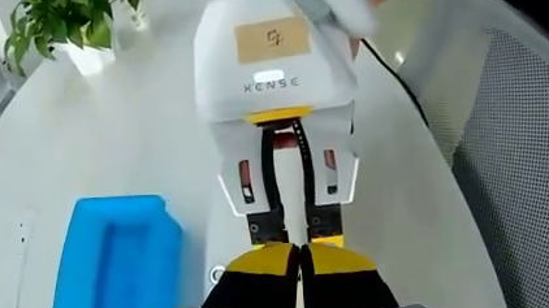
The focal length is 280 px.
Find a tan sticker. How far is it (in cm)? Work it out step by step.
Location: (273, 39)
Endpoints: (237, 45), (308, 33)
Size in pixels = sqrt((308 - 237)**2 + (45 - 33)**2) = 72 px
Actual size ~ 2.5 cm
Distance = focal length * actual size / size in pixels = 280 * 2.5 / 72 = 9.7 cm
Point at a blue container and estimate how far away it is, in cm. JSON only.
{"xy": [117, 283], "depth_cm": 19.4}
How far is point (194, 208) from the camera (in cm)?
26.0
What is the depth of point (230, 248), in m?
0.225
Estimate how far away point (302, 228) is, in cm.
23.5
